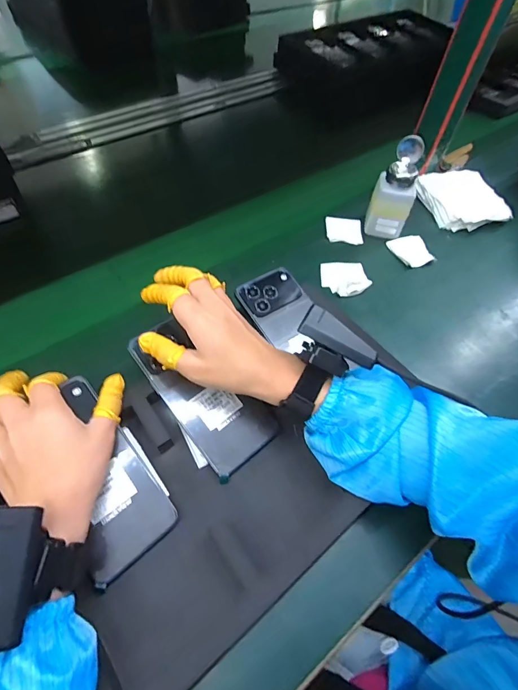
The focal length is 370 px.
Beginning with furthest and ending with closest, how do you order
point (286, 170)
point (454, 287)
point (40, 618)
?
1. point (286, 170)
2. point (454, 287)
3. point (40, 618)

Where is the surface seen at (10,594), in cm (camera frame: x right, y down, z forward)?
(-13.8, 13.7, 21.6)

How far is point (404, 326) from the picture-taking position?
50.0cm

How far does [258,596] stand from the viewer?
296 mm

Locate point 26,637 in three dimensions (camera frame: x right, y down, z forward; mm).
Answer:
(-136, 170, 230)

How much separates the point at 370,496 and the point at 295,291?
0.228m

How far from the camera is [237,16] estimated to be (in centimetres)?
106.5

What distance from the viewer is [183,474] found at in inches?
13.96

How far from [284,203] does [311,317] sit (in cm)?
50.0

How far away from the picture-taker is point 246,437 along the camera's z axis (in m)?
0.368

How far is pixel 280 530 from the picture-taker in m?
0.327

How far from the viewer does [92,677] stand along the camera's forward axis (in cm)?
24.3

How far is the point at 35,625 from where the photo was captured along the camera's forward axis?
237mm

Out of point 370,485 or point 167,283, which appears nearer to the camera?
point 370,485

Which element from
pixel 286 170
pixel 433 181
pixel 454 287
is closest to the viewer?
pixel 454 287

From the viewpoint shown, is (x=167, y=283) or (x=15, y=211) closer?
(x=167, y=283)

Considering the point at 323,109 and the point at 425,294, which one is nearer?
the point at 425,294

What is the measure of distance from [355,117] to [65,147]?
636 mm

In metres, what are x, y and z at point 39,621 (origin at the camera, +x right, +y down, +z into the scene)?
(-0.134, 0.168, 0.239)

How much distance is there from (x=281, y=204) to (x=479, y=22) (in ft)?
1.302

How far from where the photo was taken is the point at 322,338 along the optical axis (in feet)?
1.032

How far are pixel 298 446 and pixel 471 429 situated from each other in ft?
0.479

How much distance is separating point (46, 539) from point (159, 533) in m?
0.101
